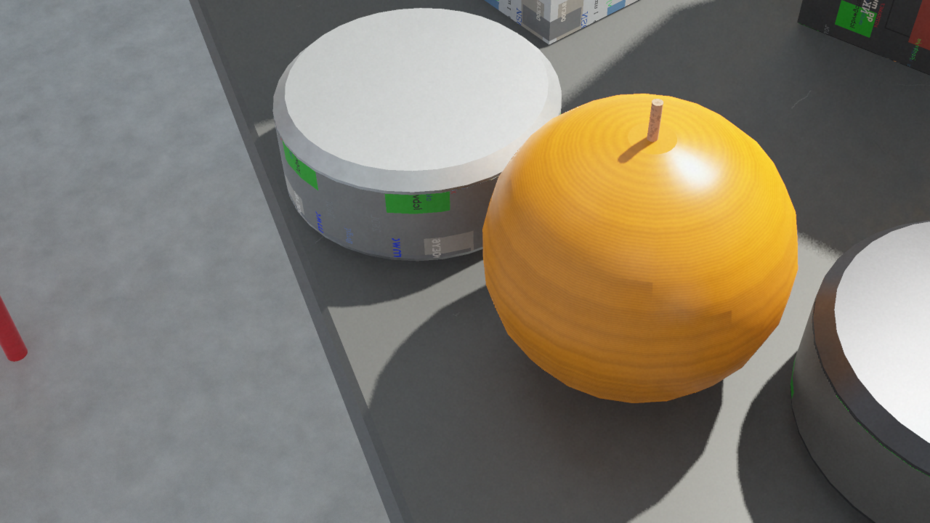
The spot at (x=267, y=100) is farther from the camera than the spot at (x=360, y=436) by 0.07 m.
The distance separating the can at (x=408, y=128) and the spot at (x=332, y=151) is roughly 0.02 m.
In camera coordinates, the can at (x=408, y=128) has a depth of 0.30 m.
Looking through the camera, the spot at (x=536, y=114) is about 0.30 m away.
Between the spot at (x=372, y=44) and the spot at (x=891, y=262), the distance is 0.16 m.
